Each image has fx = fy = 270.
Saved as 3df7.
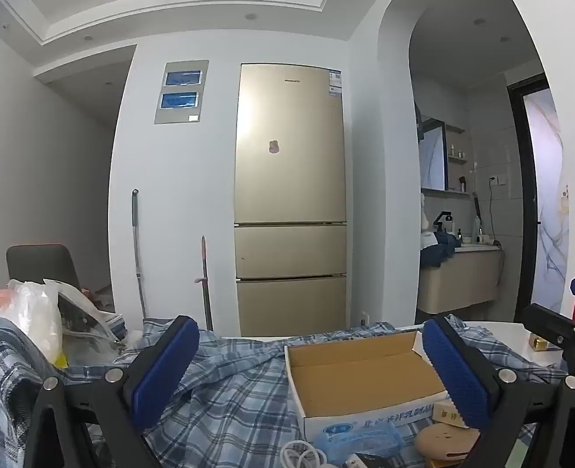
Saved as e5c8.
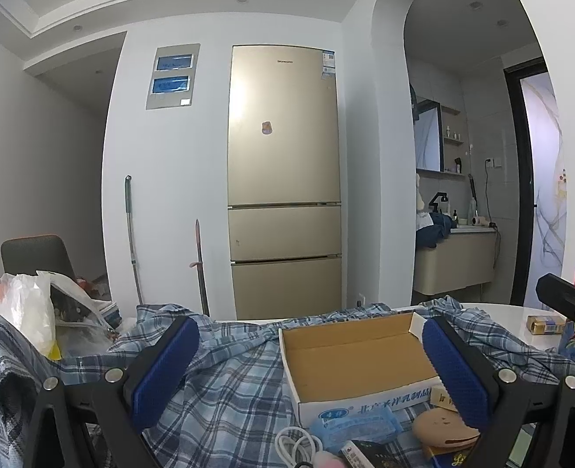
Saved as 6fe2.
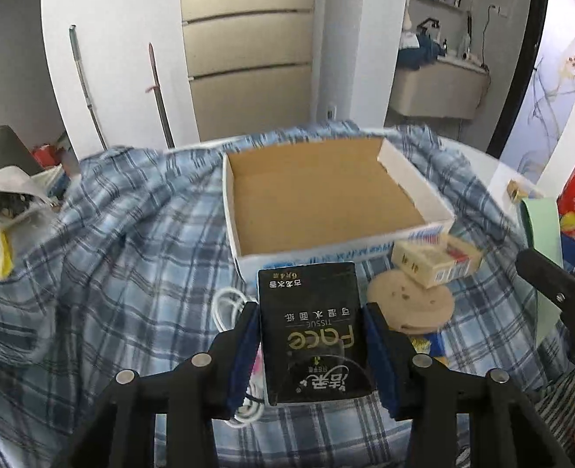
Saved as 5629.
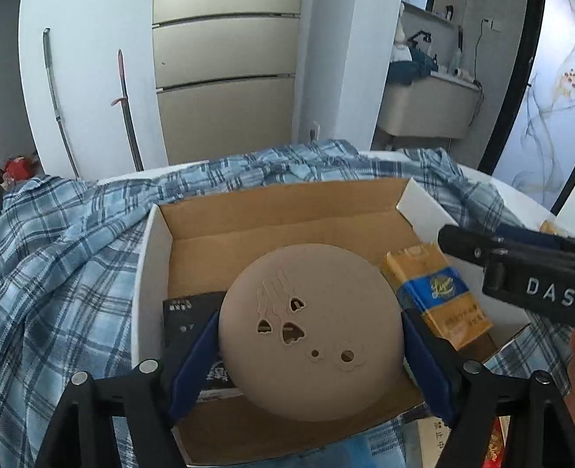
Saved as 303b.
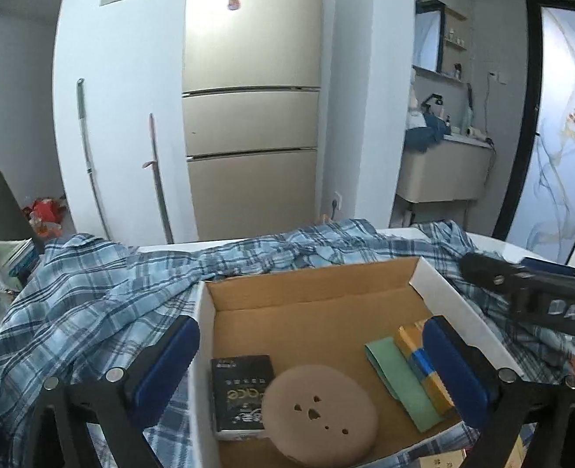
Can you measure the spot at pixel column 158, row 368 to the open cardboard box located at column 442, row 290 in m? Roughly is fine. 0.3
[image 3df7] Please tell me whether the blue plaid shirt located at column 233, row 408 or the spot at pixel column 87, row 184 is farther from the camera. spot at pixel column 87, row 184
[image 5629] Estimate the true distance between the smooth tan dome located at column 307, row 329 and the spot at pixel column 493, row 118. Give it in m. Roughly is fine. 2.1
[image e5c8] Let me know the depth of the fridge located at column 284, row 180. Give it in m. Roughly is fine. 1.2
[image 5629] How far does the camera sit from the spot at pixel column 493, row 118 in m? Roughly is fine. 1.3
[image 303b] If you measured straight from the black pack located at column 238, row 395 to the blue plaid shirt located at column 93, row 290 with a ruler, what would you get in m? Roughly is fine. 0.2
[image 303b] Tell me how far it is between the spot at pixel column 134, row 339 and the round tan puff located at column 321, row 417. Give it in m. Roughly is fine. 0.2
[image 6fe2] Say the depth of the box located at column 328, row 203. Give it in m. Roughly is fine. 0.3
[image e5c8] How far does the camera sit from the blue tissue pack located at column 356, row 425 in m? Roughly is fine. 0.2
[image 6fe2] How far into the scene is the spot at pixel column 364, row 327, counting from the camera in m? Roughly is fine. 0.1
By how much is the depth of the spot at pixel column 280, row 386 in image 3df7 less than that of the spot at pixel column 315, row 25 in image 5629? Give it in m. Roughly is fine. 0.8
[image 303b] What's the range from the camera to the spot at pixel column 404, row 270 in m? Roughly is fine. 0.3
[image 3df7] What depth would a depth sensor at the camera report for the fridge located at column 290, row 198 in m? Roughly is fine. 1.2
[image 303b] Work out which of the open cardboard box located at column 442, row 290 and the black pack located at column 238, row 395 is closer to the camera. black pack
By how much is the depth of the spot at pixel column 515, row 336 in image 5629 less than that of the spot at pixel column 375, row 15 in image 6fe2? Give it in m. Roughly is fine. 0.8
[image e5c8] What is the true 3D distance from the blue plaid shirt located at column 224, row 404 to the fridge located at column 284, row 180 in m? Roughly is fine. 1.0
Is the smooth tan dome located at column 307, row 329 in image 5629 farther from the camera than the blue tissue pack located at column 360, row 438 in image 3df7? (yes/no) No
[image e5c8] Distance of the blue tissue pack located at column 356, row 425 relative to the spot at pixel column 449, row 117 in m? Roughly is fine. 2.4
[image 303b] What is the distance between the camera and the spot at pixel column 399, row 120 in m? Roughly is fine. 1.1
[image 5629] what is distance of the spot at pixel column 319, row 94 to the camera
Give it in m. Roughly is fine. 1.3
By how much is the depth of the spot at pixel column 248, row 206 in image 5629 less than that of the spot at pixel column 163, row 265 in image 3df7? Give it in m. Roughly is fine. 1.4
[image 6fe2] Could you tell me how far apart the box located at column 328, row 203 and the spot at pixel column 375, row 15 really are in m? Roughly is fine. 1.2
